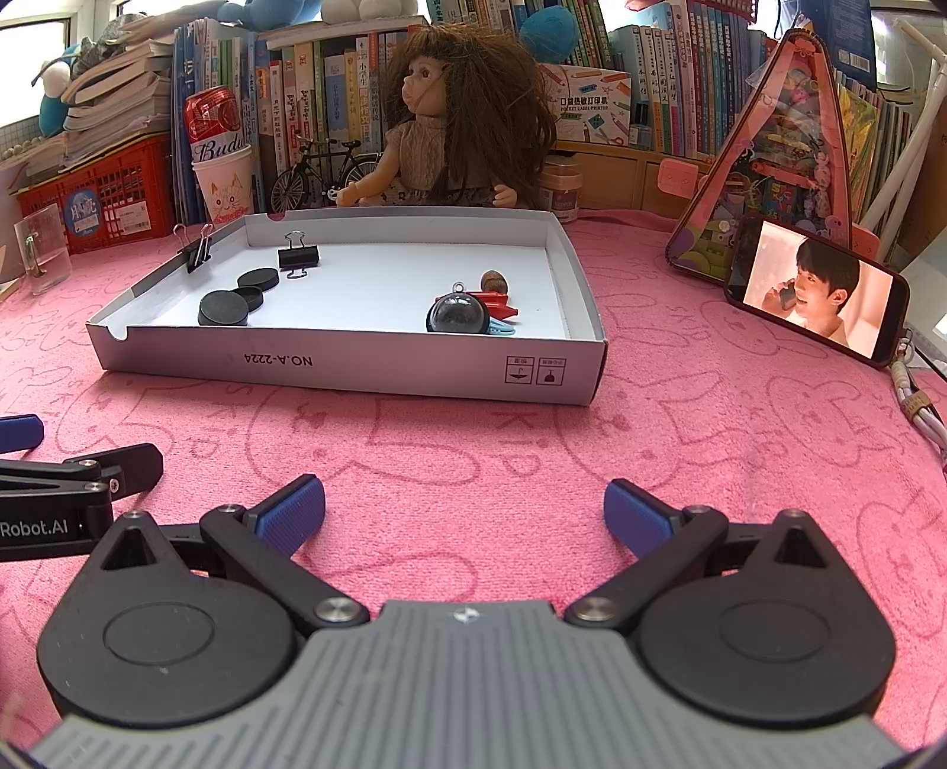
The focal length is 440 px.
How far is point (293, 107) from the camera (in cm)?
46.5
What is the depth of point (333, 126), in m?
0.489
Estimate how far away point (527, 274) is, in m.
0.331
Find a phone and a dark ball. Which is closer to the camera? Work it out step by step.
Phone: at (791, 276), depth ≈ 27.7 cm
Dark ball: at (458, 313), depth ≈ 22.8 cm
Depths: 22.8 < 27.7
Answer: dark ball
